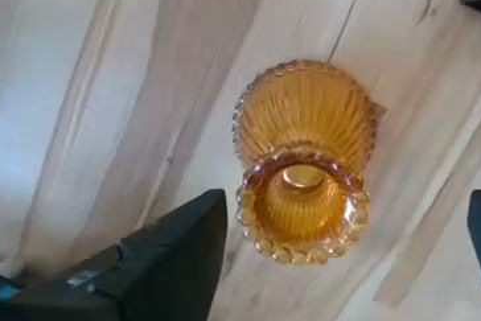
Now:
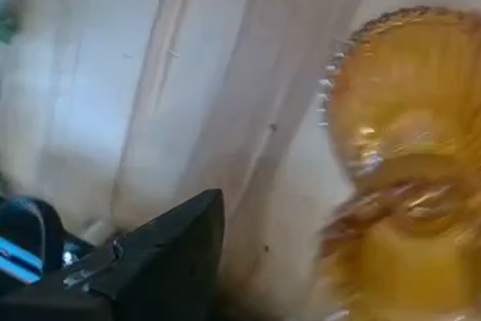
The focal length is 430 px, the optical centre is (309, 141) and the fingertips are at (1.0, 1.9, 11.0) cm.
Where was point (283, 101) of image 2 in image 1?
[177, 140]
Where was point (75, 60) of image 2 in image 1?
out of view
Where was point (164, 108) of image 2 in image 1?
[76, 151]
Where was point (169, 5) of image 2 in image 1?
[84, 66]
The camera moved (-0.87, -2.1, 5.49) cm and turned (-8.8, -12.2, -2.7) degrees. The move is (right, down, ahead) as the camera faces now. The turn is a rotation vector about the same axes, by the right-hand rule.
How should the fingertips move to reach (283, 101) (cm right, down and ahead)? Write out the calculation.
Same point in image 1: (177, 140)
Lens distortion: small
Without the rotation = (177, 140) rotated by (8.8, 12.2, 2.7) degrees = (273, 71)
Shift in y = 71 - 101 = -30 px
Pixels from centre = 71 - 141 = -70 px
Depth = (focal length × move down - pixels from centre × move ahead) / shift = (430 × (-2.1) - (-70) × 5.49) / (-30) = (-903 - (-384.3)) / (-30) = -518.7 / (-30) = 17.3 cm
Right of the camera = (x - centre x) × depth / focal length = (283 - 309) × 17.3 / 430 = -1.0 cm
Down from the camera = (y - centre y) × depth / focal length = (101 - 141) × 17.3 / 430 = -1.6 cm
From the fingertips = (right, down, depth) - fingertips = (-1.0, -1.6, 17.3) - (1.0, 1.9, 11.0) = (-2.0, -3.5, 6.3) cm
If I closed now, would that point be between the fingertips? no
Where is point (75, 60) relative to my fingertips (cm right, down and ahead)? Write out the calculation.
Same point in image 1: out of view, so can't triangulate
Depth by eye ≈ 18.0 cm
Right of the camera = (x - centre x) × depth / focal length = (75 - 309) × 18.0 / 430 = -9.8 cm
Down from the camera = (y - centre y) × depth / focal length = (60 - 141) × 18.0 / 430 = -3.4 cm
From the fingertips = (right, down, depth) - fingertips = (-9.8, -3.4, 18.0) - (1.0, 1.9, 11.0) = (-10.8, -5.3, 7.0) cm
If I closed now, would that point be between the fingertips? no
